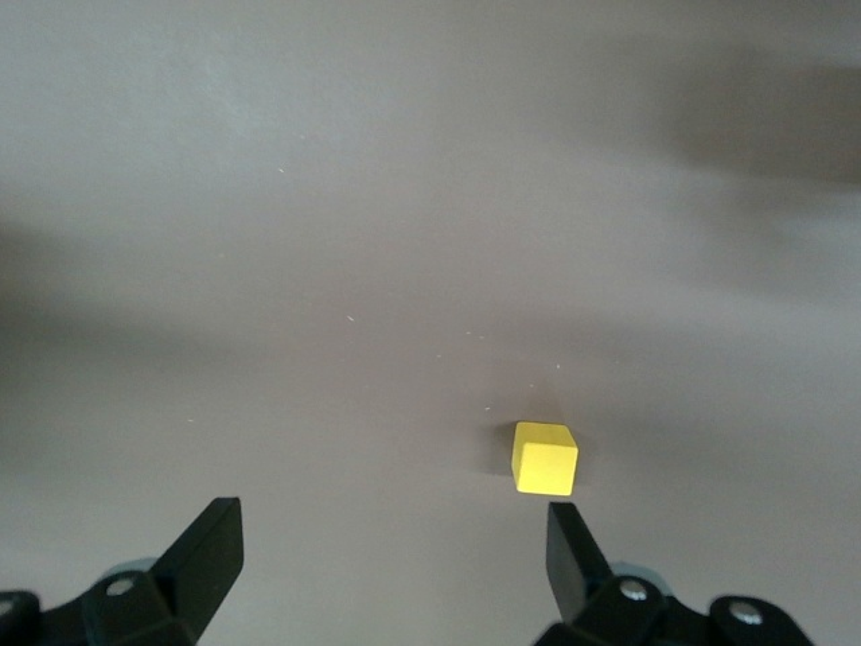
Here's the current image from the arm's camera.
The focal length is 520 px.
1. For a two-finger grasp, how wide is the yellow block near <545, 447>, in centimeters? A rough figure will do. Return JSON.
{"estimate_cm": 6}
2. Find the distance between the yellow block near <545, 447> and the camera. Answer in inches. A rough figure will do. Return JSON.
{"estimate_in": 18}
